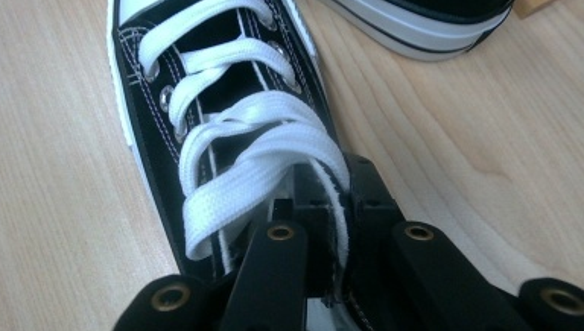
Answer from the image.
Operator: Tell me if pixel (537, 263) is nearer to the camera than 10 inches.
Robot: yep
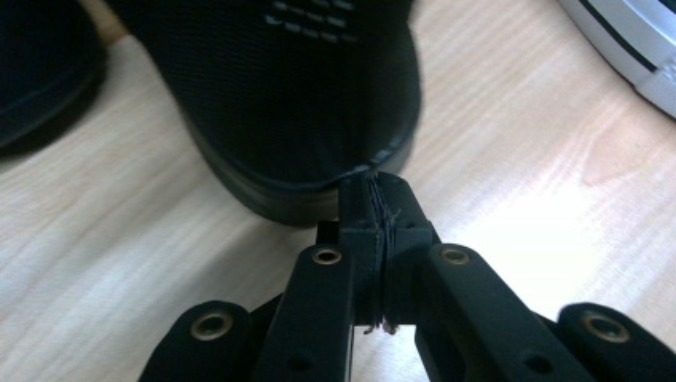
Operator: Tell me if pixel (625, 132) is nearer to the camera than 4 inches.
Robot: nope
